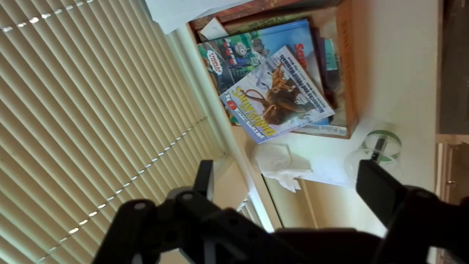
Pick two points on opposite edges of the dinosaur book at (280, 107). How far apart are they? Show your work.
True size ≈ 14.8 cm
Opposite edges: (252, 70), (296, 128)
Size in pixels = √((296 − 252)² + (128 − 70)²) = 73 px
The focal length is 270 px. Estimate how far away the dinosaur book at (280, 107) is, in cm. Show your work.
Depth = focal length × true size / size in pixels = 270 × 14.8 / 73 = 54.7 cm
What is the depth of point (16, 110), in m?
0.397
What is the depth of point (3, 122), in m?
0.387
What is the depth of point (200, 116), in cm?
66.0
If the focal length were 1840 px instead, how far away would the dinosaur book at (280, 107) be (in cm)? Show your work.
Depth = focal length × true size / size in pixels = 1840 × 14.8 / 73 = 373.0 cm
